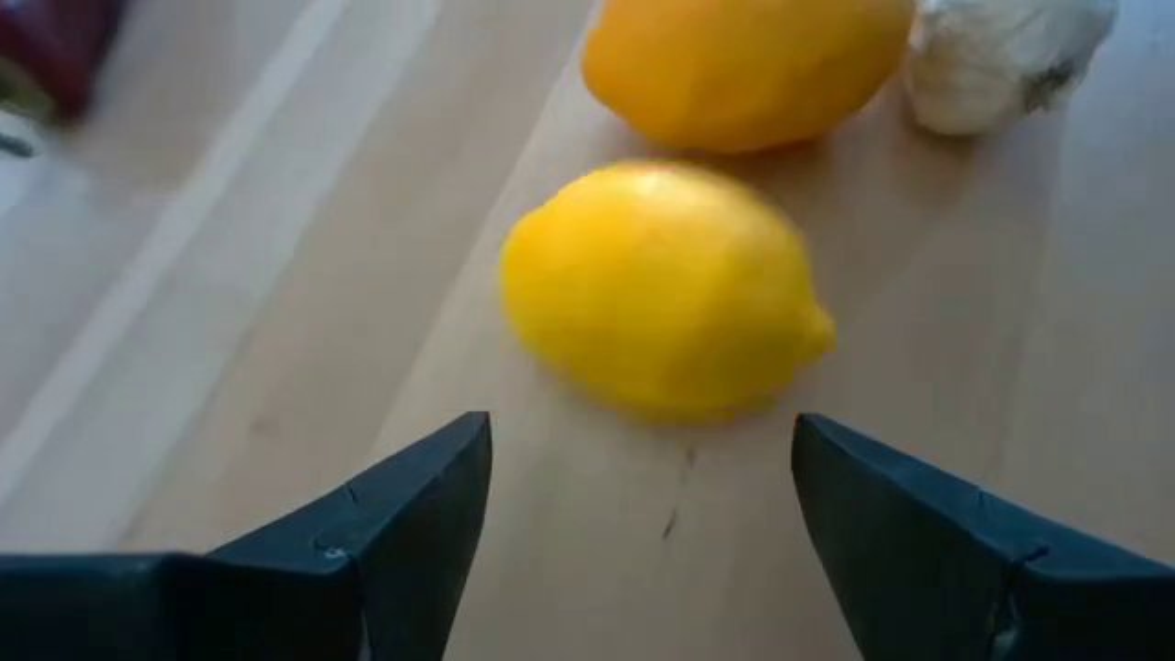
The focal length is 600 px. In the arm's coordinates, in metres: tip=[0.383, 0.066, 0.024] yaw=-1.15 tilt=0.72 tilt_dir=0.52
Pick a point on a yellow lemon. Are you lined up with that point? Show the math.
Yellow lemon: pixel (661, 285)
Spot straight below the gripper: (649, 467)
Offset right in the picture ~ 0.004 m
Offset up in the picture ~ 0.029 m
Picture right, in the arm's axes = (cos(yaw), sin(yaw)) = (cos(-1.15), sin(-1.15)) = (0.408, -0.913)
Picture up, in the arm's axes = (-sin(yaw), cos(yaw)) = (0.913, 0.408)
Move = offset right * picture right + offset up * picture up = 0.004 * (0.408, -0.913) + 0.029 * (0.913, 0.408) = (0.028, 0.008) m
New position = tip + move = (0.383, 0.066) + (0.028, 0.008) = (0.411, 0.074) m
Distance to move = sqrt(0.028**2 + 0.008**2) = 0.029 m
Lined up (within 0.02 m)? 0.029 >= 0.02, so no
